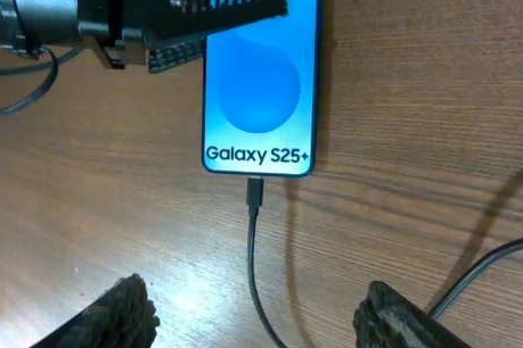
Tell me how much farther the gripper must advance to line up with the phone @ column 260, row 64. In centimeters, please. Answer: roughly 17.6 centimeters
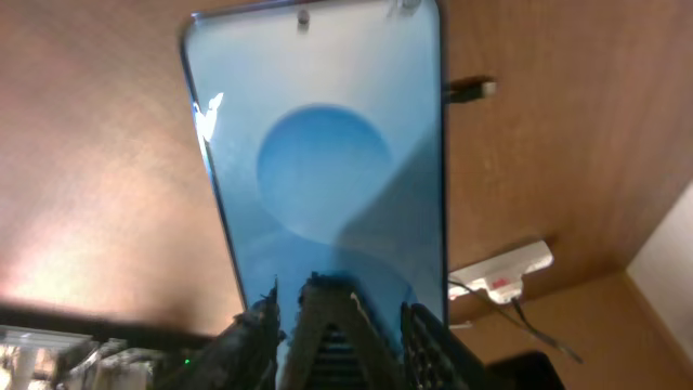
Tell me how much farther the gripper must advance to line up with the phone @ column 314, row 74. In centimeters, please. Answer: roughly 3.3 centimeters
